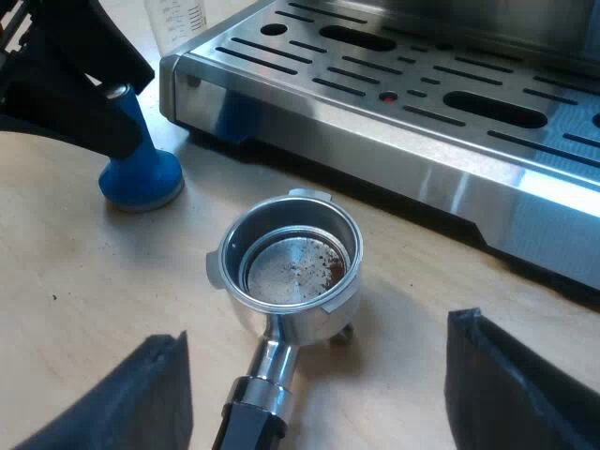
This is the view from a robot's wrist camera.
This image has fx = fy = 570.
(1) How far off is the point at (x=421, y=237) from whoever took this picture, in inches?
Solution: 12.8 in
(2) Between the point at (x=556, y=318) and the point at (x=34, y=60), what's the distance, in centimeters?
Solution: 27.5 cm
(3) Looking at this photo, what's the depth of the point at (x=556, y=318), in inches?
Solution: 11.1 in
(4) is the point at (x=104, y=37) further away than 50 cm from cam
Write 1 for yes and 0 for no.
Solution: 0
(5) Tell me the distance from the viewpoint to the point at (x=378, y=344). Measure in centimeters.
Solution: 27.7 cm
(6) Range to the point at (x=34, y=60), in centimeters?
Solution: 26.6 cm
